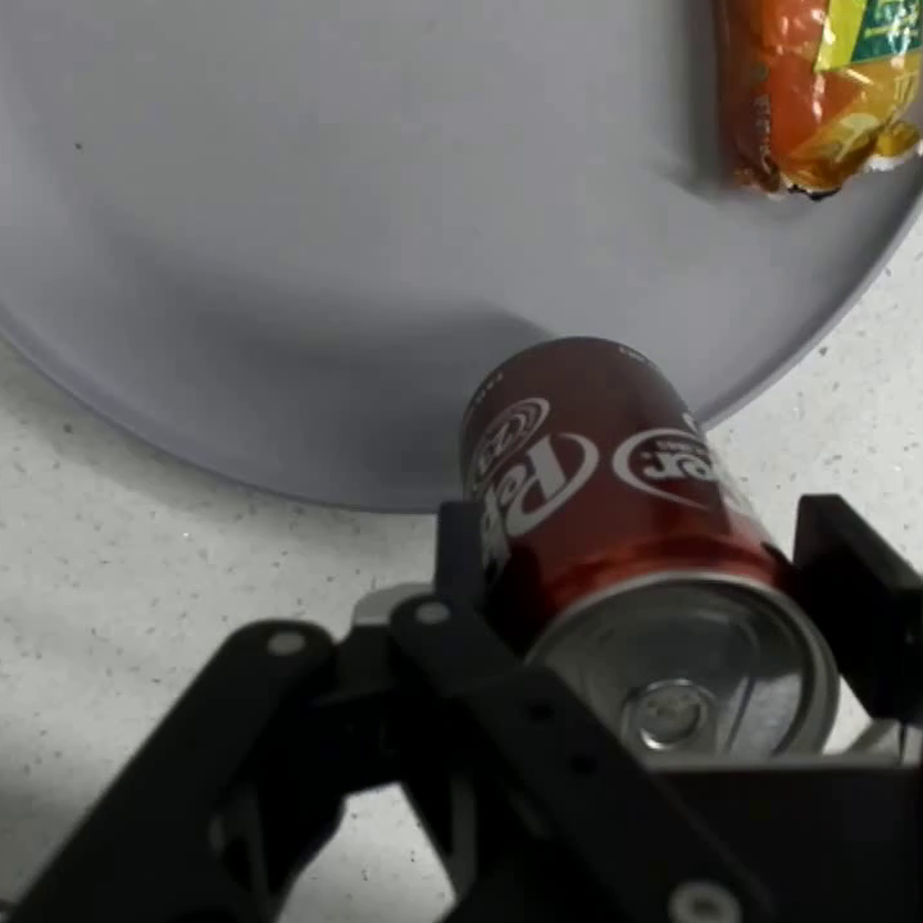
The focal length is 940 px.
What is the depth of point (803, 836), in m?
0.085
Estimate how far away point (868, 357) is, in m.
0.267
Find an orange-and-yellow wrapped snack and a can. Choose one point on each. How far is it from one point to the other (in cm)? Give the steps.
Orange-and-yellow wrapped snack: pixel (815, 96), depth ≈ 20.9 cm
Can: pixel (590, 476), depth ≈ 15.9 cm
Difference across the image ≈ 10.1 cm
Depth difference = 20.9 − 15.9 = 5.0 cm
Distance = √(difference across the image² + depth difference²) = √(10.1² + 5.0²) = 11.3 cm
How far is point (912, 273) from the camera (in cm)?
25.7
